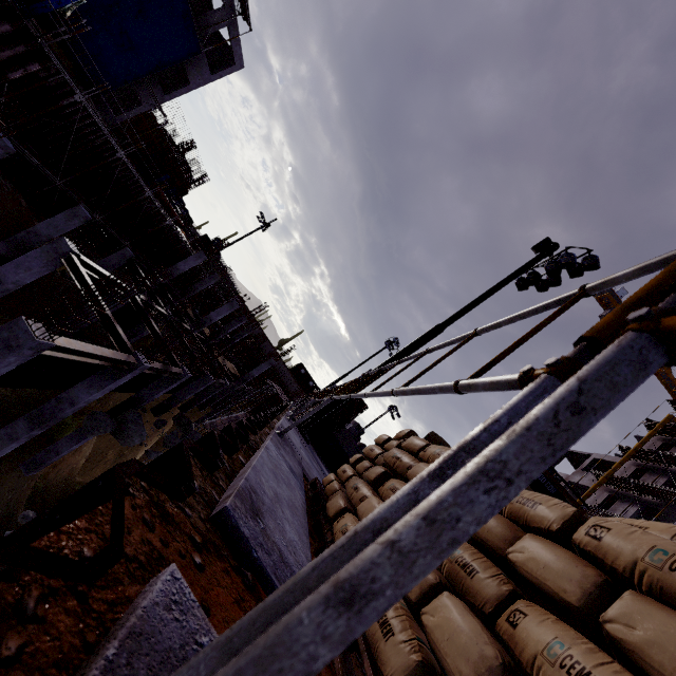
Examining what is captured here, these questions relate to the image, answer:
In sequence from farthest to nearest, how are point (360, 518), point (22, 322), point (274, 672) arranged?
point (22, 322) > point (360, 518) > point (274, 672)

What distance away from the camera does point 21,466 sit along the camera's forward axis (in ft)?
49.4

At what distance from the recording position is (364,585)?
0.97ft

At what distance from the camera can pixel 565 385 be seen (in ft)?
1.23

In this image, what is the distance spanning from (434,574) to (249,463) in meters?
1.24

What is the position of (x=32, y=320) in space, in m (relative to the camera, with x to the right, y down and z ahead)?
(-6.41, -0.37, 7.09)

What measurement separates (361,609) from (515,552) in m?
1.36

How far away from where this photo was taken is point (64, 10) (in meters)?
9.48

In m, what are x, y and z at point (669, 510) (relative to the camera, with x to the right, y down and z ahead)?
(26.13, 13.63, 26.67)

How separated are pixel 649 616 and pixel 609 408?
0.96m

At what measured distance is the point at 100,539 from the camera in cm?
65

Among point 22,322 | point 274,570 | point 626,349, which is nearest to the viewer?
point 626,349

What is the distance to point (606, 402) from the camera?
353mm

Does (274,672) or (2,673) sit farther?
(2,673)

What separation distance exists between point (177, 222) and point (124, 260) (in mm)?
13011

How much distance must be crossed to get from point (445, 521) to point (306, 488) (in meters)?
3.92

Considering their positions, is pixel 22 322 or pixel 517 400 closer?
pixel 517 400

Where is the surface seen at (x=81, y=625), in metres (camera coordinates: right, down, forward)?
(-0.39, 0.44, 0.51)

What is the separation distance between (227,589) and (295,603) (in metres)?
0.69

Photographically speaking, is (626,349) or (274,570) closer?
(626,349)

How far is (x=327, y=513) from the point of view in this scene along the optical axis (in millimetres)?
2617

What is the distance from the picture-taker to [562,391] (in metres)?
0.37

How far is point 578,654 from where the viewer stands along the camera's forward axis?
2.90 ft
